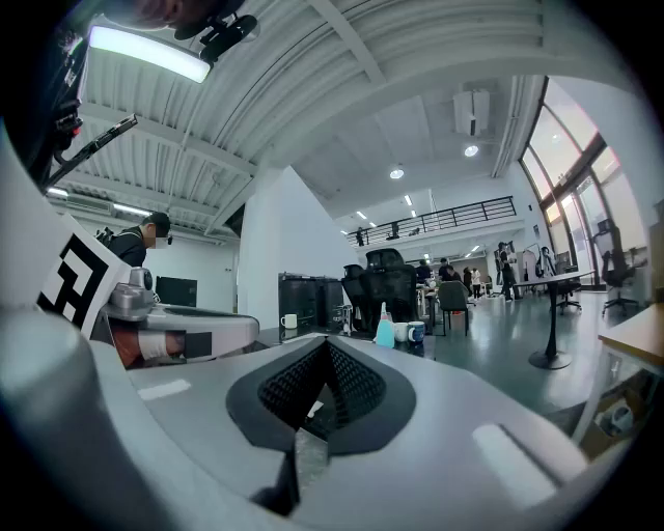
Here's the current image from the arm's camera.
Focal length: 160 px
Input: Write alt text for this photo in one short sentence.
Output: Fisheye view from a gripper in a bright, high-ceilinged workspace with people in the background.
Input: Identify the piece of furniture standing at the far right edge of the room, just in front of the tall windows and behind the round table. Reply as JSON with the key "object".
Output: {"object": "office chair"}
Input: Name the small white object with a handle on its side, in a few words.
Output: a white mug
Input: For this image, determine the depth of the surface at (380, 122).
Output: about 3.33 m
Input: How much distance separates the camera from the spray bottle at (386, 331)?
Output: about 0.65 m
